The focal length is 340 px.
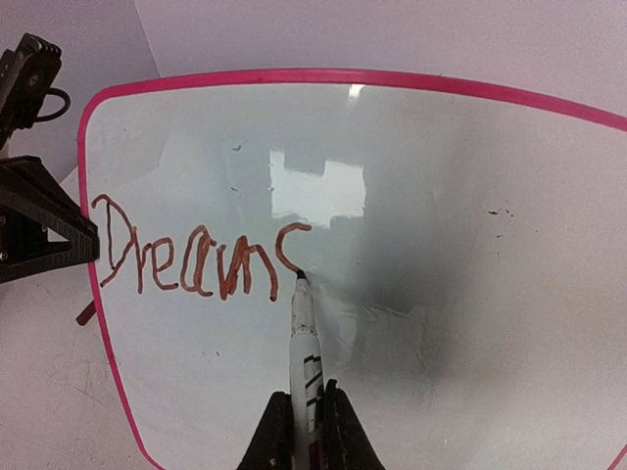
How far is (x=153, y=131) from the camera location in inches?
5.57

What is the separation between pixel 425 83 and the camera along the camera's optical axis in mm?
110

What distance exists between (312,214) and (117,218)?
0.10 m

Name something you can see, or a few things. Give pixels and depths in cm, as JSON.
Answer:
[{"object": "white marker", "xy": [304, 343], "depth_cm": 10.4}]

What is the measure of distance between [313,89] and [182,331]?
5.35 inches

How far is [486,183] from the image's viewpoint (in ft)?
0.38

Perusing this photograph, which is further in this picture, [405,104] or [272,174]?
[272,174]

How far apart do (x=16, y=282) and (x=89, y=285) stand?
18.2 centimetres

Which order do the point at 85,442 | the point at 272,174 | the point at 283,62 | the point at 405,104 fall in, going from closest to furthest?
the point at 405,104 < the point at 272,174 < the point at 85,442 < the point at 283,62

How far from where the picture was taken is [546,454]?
0.454 feet

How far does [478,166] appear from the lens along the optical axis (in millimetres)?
115

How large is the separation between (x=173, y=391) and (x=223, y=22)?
0.63 m

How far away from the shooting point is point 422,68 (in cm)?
45.5

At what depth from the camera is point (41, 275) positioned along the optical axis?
16.00 inches

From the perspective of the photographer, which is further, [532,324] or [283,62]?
[283,62]

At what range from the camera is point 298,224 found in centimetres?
13.8

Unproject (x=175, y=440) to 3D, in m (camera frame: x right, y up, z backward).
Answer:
(-0.094, -0.146, -0.200)

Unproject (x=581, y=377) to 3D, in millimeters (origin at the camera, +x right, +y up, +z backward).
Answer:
(143, -73, -125)
